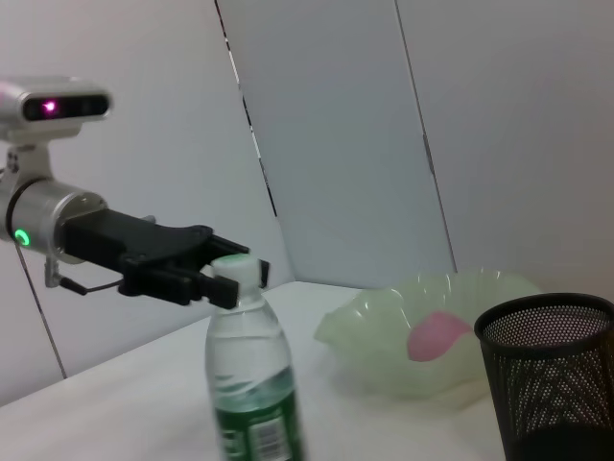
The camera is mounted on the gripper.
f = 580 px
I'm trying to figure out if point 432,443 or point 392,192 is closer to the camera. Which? Point 432,443 is the nearer one.
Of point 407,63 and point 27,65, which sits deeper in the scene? Point 27,65 is the farther one.
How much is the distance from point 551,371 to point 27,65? Straight line: 80.4 cm.
